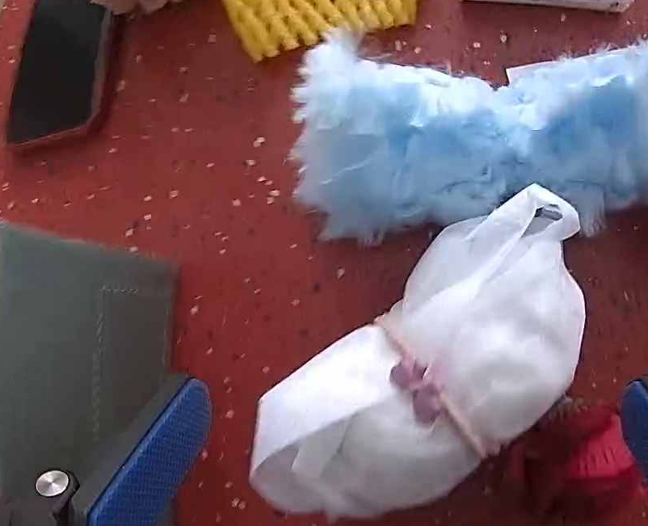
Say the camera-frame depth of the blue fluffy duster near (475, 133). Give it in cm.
14cm.
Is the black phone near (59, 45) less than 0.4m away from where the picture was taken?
Yes.
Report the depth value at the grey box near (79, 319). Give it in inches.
6in.
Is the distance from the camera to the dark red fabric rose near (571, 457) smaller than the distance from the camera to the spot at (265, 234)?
Yes.
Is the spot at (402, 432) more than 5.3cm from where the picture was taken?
Yes.
